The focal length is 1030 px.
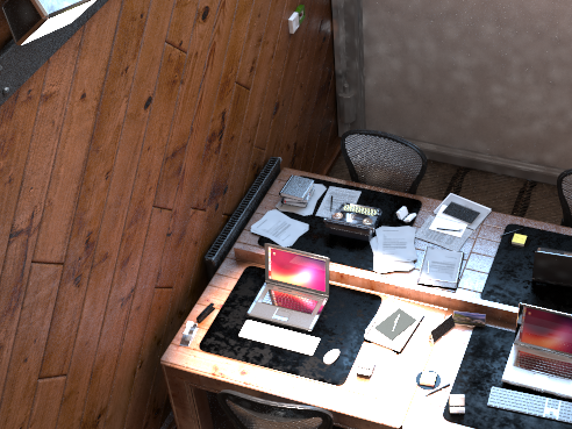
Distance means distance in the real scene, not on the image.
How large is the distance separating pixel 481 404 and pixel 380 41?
3.16 metres

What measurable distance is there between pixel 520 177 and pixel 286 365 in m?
2.96

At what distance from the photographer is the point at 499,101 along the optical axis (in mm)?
7345

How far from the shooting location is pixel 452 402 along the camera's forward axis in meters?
5.19

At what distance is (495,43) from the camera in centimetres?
705

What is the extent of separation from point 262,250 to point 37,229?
1829 mm

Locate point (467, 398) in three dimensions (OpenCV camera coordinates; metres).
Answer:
(0.94, 0.95, 5.24)

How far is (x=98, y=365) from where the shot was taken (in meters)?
5.22

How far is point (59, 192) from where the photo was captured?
4.58 meters

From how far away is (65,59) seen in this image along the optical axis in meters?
4.41

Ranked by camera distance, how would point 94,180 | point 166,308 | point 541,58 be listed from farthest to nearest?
point 541,58
point 166,308
point 94,180

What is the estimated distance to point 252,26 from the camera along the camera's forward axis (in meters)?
6.11

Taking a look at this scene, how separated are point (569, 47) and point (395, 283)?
2.25 meters

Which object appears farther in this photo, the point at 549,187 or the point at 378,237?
the point at 549,187

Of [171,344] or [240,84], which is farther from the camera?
[240,84]

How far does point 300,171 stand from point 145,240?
62.4 inches

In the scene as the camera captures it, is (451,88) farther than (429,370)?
Yes

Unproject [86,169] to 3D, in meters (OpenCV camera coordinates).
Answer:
(-0.89, -0.20, 4.74)

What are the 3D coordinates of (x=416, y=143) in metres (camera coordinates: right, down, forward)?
(1.00, -0.54, 7.87)

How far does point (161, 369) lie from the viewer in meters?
5.91

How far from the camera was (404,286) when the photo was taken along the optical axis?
5749 millimetres

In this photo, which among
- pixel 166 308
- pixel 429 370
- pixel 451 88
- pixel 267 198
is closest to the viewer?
pixel 429 370

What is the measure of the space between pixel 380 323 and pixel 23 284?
80.1 inches
